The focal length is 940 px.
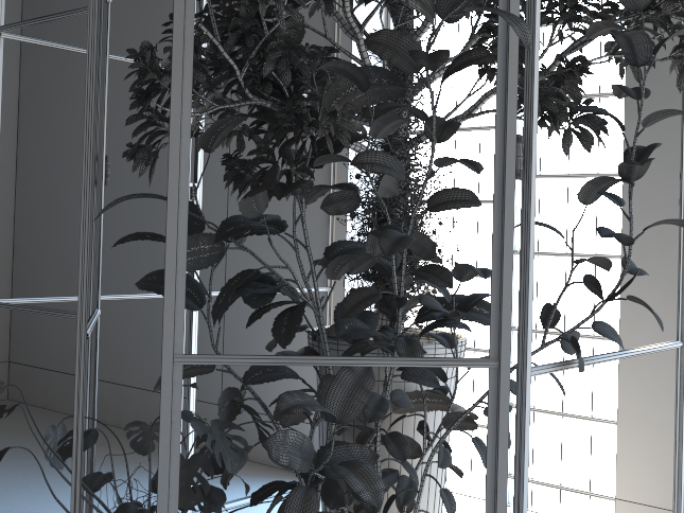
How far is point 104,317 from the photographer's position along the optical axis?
22.9 ft

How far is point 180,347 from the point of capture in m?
2.13

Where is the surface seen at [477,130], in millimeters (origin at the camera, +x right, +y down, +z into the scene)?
(777, -724, 5444)

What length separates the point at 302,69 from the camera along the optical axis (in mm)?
2805

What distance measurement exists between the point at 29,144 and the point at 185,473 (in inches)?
222

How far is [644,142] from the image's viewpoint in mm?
4281

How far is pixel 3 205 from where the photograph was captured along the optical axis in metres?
7.64

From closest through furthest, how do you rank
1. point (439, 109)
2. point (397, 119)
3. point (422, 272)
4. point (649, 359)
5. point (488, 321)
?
1. point (422, 272)
2. point (397, 119)
3. point (488, 321)
4. point (649, 359)
5. point (439, 109)

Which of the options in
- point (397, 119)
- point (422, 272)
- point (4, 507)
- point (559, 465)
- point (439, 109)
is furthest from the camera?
point (439, 109)

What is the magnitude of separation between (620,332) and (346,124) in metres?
2.00

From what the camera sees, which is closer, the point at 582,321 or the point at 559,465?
the point at 582,321

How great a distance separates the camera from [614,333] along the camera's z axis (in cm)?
263

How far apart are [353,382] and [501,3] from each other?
3.20ft

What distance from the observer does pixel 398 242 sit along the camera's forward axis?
223 centimetres

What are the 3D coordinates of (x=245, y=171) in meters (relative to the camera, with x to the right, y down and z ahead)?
(-0.32, -0.28, 3.05)

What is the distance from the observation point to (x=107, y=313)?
6.94 metres

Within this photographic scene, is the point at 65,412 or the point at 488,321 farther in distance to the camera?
the point at 65,412

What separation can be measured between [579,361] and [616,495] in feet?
7.10

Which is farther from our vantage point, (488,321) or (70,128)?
(70,128)

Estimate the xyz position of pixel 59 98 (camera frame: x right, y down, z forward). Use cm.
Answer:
(-225, -127, 734)

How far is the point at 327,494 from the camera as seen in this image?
2.45 meters

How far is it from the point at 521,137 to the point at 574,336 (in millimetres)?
574

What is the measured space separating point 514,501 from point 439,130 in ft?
3.00
